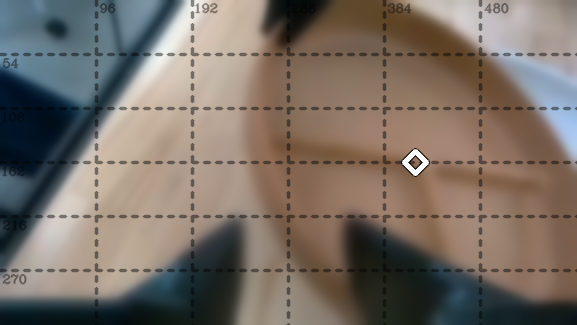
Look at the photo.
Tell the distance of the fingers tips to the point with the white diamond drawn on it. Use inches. 3
